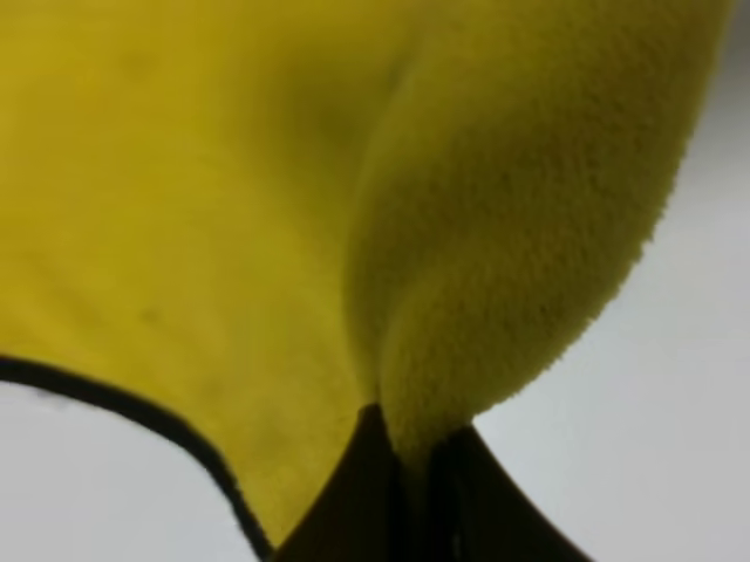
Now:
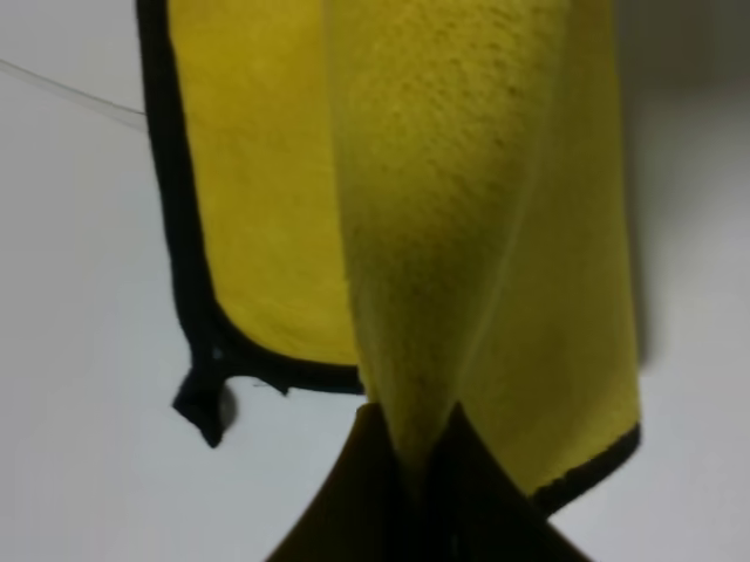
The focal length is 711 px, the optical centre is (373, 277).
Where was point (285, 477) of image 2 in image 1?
[134, 503]
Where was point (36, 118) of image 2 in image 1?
out of view
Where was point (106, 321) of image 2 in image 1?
out of view
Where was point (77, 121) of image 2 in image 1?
out of view
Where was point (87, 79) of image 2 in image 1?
out of view
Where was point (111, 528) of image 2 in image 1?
out of view
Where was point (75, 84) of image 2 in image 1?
out of view
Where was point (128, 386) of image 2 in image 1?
out of view
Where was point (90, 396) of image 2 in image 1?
out of view
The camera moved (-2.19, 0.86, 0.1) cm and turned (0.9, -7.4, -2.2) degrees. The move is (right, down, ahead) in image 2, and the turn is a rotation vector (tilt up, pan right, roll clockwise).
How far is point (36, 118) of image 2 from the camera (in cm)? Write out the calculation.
Match in image 1: out of view, so can't triangulate
Depth ~ 25.1 cm
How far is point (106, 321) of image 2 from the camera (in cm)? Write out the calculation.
Match in image 1: out of view, so can't triangulate
Depth ~ 26.4 cm
